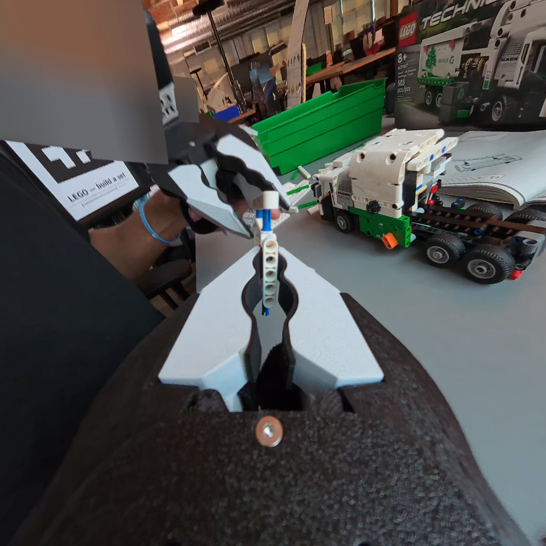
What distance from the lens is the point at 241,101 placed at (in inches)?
96.44

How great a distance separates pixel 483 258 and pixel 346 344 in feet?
0.556

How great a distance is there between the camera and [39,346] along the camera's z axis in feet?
0.606

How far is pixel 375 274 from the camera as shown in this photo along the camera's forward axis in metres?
0.230

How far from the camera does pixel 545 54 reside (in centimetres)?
28.7

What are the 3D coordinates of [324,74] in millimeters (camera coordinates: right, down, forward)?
(661, -2528, 2919)

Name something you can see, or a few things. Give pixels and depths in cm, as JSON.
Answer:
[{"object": "white beam assembly", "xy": [270, 277], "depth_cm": 12.3}, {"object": "truck model", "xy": [413, 201], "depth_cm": 21.4}]

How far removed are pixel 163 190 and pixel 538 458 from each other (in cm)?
28.9

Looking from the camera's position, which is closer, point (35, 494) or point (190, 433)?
point (190, 433)

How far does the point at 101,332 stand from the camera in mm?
235

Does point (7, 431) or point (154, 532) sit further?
point (7, 431)

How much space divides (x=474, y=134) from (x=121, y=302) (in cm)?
57.8

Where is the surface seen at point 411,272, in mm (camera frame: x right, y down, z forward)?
(131, -1, 216)

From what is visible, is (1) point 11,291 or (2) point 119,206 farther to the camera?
(2) point 119,206

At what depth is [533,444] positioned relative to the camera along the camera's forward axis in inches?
4.46

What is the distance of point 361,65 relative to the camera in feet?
8.207

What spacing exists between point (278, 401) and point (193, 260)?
89.5 cm

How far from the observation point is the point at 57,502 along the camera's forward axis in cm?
4.3
